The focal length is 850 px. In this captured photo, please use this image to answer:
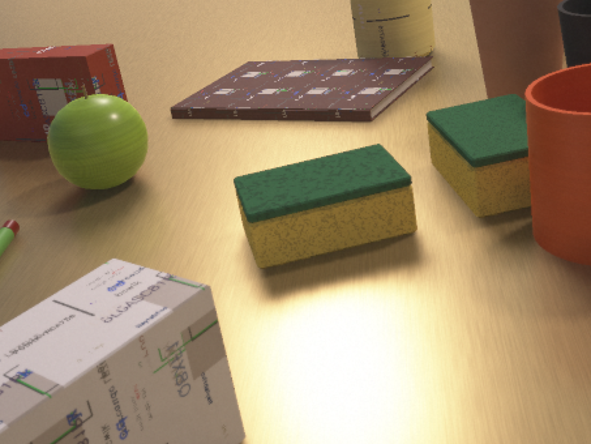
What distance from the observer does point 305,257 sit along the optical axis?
0.514 m

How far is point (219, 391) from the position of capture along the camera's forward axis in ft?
1.163

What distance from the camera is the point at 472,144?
1.737ft

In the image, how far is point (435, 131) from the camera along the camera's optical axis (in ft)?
1.909

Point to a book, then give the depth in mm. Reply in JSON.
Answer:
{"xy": [305, 90], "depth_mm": 792}

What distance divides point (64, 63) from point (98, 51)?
0.111 ft

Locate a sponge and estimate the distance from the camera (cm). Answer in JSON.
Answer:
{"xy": [483, 153], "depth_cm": 51.4}

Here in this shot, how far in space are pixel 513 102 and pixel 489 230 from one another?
118mm

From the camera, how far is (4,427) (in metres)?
0.274

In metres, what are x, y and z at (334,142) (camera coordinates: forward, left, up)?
(0.687, -0.031, 0.064)

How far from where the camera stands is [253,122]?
0.771m

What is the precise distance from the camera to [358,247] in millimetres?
518

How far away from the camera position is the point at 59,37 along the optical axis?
4.350 ft

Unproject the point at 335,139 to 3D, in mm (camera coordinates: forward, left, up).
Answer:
(694, -33, 68)
